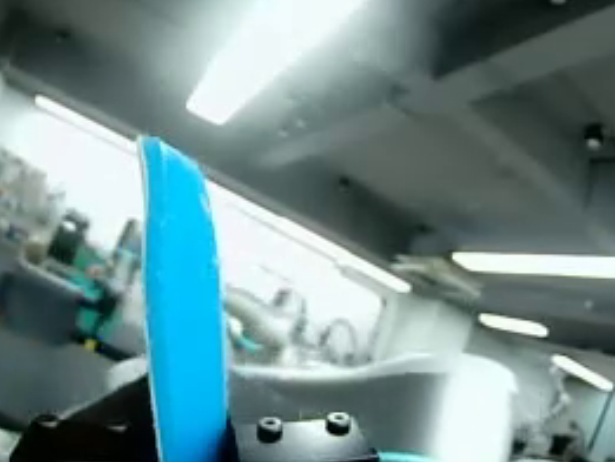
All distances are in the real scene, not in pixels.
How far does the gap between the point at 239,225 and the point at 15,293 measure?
127.32 inches

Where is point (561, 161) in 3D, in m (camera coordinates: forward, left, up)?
(3.194, -1.836, 0.444)

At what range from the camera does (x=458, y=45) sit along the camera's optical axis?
248.5 cm

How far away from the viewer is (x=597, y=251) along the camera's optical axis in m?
3.532

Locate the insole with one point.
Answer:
[182, 375]

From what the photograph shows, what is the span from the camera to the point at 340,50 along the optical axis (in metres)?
3.054

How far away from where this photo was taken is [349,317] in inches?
218.78

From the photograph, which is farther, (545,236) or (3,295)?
(545,236)

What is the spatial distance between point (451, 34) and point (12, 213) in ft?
13.660

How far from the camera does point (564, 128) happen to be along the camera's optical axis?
3.033 m

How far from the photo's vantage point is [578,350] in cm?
606.1

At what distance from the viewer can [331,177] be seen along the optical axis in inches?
203.51

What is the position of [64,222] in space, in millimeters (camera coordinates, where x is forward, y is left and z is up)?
(4309, 2273, 59)

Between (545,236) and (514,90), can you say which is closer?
(514,90)

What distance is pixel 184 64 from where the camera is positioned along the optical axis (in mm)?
3921

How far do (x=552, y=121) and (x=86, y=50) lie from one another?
4.168m

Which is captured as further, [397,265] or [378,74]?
[397,265]

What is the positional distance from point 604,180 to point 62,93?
15.783 feet
